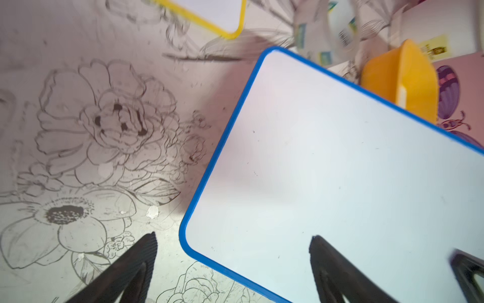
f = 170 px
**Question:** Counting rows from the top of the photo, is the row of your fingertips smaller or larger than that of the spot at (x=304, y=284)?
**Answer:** smaller

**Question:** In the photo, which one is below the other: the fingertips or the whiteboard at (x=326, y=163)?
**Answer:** the fingertips

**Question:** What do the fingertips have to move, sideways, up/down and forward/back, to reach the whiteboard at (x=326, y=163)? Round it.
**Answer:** right by 9 cm, up by 0 cm, forward by 7 cm

